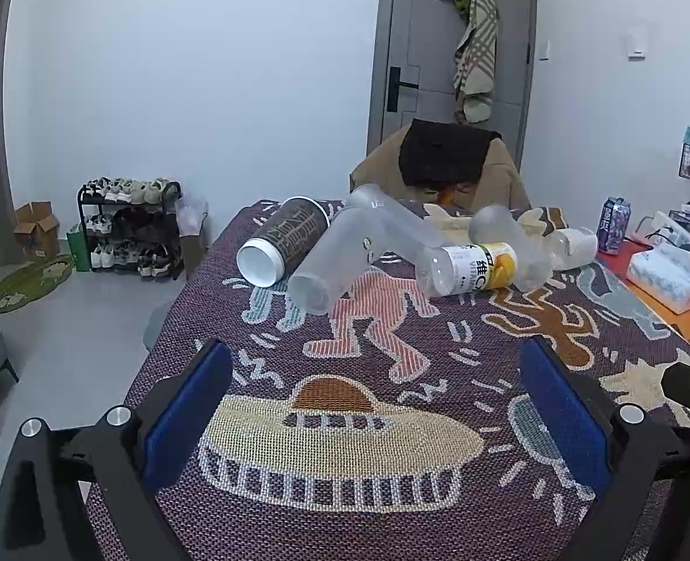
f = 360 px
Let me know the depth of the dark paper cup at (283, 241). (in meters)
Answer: 0.444 m
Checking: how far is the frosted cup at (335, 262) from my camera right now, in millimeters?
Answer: 422 mm
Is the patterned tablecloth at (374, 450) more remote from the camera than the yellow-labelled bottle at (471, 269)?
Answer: No
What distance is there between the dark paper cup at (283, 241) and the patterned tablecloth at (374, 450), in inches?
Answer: 10.9 in
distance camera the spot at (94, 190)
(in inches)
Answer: 62.9 in
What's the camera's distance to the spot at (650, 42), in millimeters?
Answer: 697 mm
